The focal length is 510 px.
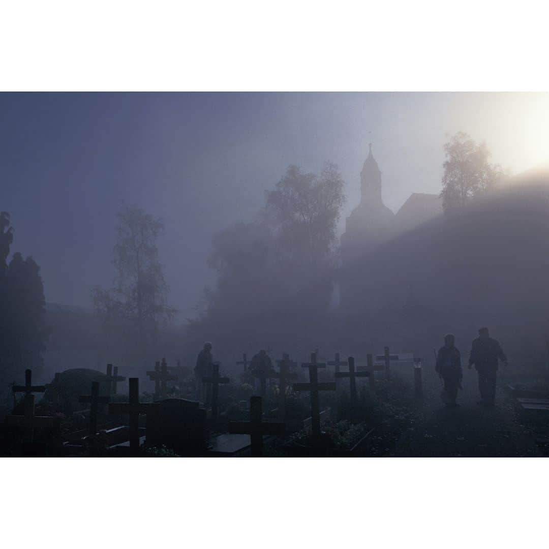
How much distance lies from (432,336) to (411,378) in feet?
29.2

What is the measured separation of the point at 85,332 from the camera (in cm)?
3512

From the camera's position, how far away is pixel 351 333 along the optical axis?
32.0m

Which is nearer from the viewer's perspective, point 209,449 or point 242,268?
point 209,449

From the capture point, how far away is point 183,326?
119ft

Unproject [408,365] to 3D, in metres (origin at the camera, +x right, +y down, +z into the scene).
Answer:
(7.26, 4.94, 27.41)

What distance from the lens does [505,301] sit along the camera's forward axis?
2600 cm

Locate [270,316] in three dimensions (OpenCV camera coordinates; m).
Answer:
(-0.24, 2.66, 32.09)

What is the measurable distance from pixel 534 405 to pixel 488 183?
17888 millimetres

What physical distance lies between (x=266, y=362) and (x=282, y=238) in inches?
676

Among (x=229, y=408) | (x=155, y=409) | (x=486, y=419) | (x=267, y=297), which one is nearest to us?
(x=155, y=409)

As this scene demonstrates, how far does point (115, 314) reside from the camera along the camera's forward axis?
32844mm

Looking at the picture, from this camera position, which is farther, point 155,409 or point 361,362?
point 361,362

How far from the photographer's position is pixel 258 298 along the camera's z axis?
111 feet

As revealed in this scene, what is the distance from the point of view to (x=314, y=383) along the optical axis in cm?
1024

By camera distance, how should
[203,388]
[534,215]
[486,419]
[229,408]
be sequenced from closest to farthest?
[486,419] → [229,408] → [203,388] → [534,215]

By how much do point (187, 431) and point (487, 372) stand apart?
829 cm

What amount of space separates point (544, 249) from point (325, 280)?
12.3 metres

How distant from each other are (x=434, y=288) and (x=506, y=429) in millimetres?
19692

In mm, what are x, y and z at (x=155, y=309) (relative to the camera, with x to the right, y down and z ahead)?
(-7820, 2284, 33188)

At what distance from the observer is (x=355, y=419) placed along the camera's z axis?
11977 mm

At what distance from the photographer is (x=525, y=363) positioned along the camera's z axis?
2253 centimetres
